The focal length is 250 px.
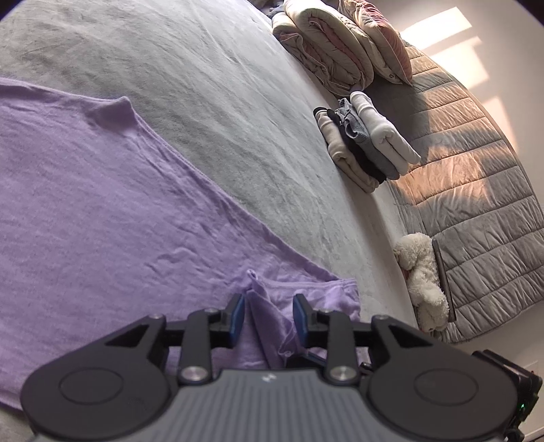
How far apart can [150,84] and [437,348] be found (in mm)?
276

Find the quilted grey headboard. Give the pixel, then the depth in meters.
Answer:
(476,190), 0.735 meters

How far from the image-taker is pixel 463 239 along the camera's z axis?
2.364 feet

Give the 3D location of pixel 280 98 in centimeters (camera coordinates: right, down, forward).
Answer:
(2.4, -27.3, 43.9)

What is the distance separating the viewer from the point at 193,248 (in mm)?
163

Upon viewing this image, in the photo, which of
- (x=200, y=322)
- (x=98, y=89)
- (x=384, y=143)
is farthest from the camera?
(x=384, y=143)

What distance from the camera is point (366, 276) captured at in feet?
1.287

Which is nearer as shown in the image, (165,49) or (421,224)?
(165,49)

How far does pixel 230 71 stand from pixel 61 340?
1.319ft

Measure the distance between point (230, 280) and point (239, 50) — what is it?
18.83 inches

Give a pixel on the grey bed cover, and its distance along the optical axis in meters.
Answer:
(211, 85), 0.272 meters

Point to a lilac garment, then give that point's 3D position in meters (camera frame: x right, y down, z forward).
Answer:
(101, 203), at (-0.093, -0.020, 0.120)

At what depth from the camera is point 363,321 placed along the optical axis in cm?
32.1

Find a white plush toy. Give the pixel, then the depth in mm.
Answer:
(422, 275), 619 mm

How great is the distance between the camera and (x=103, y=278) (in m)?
0.107

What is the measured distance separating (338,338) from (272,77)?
0.549 meters

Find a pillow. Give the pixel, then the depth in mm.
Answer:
(384,35), 747 mm

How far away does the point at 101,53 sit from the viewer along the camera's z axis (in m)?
0.150

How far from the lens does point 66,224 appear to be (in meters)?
0.098

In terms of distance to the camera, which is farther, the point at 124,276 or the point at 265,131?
the point at 265,131

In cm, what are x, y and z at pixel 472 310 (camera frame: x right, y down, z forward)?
(70.7, 24.6, 64.2)

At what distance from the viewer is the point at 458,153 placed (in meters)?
0.803
